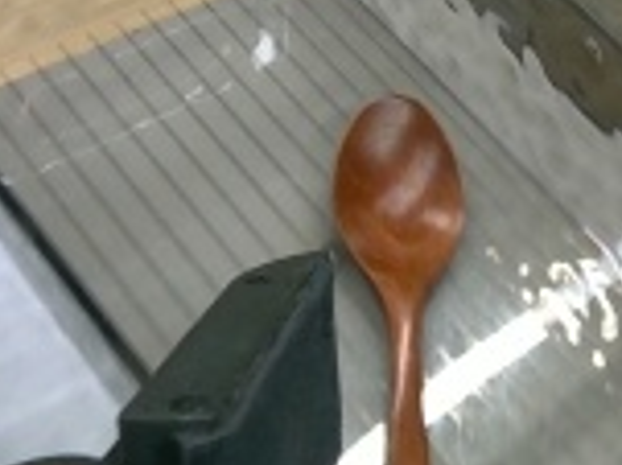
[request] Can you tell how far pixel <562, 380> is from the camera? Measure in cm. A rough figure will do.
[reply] 26
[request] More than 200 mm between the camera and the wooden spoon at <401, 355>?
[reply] yep
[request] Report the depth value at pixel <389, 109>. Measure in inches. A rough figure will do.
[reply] 11
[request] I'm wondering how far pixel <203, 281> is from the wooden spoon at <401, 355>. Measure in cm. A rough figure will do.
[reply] 6
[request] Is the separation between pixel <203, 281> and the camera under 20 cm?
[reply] nope
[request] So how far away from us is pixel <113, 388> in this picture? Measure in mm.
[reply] 259
